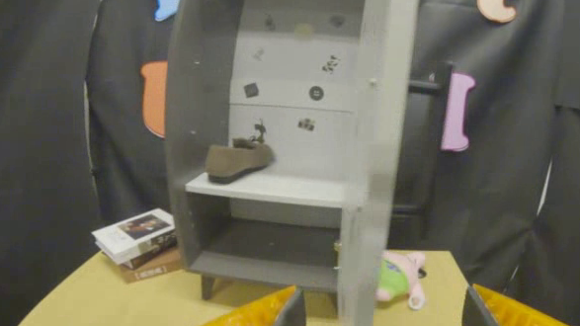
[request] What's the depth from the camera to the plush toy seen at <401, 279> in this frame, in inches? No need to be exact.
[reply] It's 14 in away.
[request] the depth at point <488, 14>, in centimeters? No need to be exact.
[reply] Roughly 39 cm.
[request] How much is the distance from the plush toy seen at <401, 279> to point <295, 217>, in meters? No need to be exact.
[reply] ~0.16 m
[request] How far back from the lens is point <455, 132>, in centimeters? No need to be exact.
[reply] Depth: 46 cm.
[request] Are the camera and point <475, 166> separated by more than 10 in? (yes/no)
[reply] Yes
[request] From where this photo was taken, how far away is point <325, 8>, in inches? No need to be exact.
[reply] Depth: 13 in.
